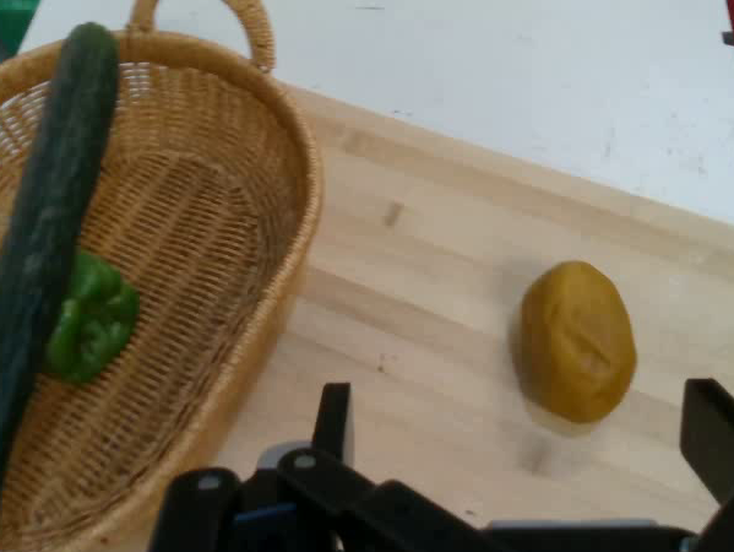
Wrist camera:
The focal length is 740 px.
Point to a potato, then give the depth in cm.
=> [577, 339], 40 cm
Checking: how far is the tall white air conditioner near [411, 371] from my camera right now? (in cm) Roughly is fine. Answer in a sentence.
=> I'd need a view that shows the tall white air conditioner, and this one doesn't.
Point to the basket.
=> [246, 288]
